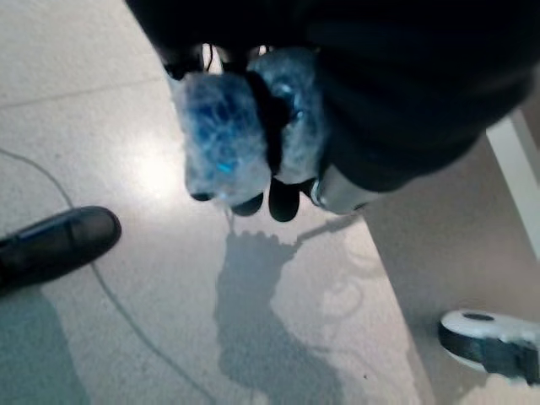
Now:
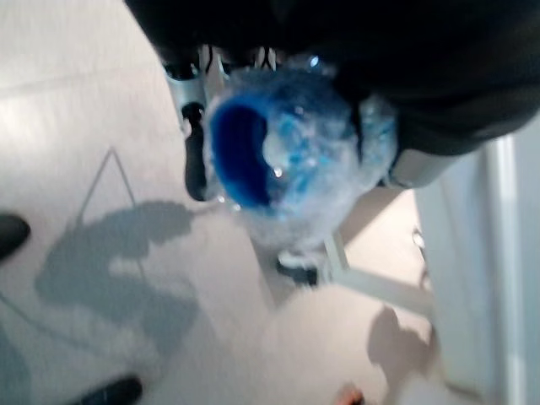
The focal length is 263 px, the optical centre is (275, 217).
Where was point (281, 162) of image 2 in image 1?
moved
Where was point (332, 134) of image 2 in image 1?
moved
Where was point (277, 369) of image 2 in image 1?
out of view
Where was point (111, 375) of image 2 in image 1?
out of view
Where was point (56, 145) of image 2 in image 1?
[155, 131]
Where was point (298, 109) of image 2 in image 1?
moved
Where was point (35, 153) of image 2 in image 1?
[132, 138]
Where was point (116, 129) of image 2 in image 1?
hidden
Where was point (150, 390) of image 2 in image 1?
out of view
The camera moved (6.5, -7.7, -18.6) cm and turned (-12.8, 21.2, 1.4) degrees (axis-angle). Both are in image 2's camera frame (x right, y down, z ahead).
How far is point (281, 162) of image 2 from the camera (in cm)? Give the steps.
Match in image 1: it moved, so can't triangulate
Depth ≈ 7.2 cm
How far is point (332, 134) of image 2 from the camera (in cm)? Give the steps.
Match in image 1: it moved, so can't triangulate
Depth ≈ 7.5 cm
